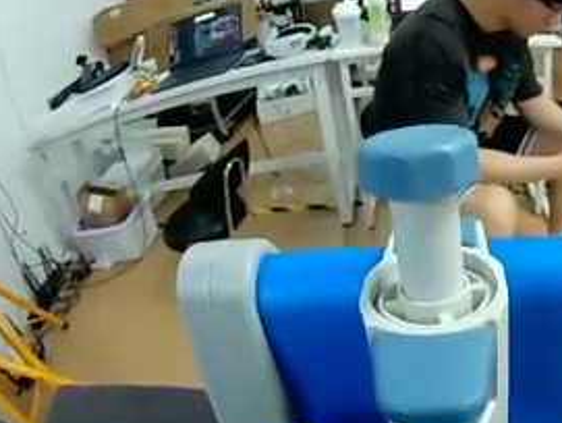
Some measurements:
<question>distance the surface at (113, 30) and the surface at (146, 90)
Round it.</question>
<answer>roughly 122 cm</answer>
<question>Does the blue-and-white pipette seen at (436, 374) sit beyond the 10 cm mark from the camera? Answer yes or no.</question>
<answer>no</answer>
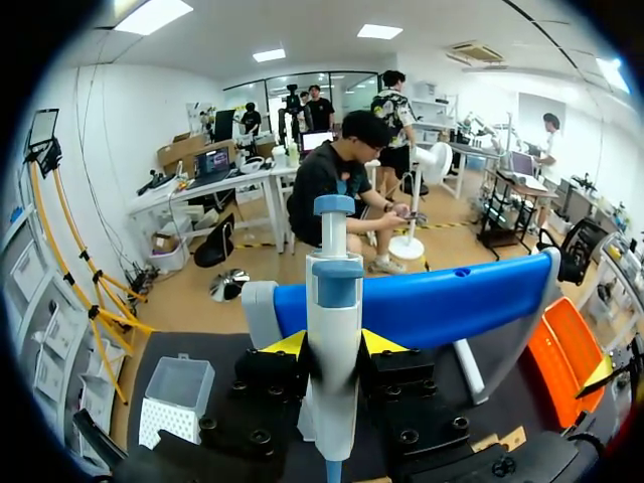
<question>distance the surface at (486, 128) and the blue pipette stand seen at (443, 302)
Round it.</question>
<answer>roughly 275 cm</answer>
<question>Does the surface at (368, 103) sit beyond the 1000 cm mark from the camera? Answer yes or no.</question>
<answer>no</answer>
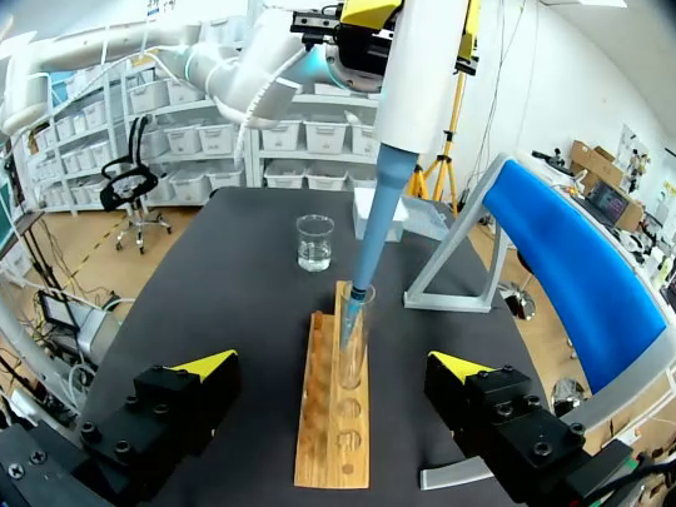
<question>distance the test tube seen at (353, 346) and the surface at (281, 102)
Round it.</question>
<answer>roughly 32 cm</answer>
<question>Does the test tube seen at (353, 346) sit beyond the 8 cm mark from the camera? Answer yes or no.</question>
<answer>yes</answer>
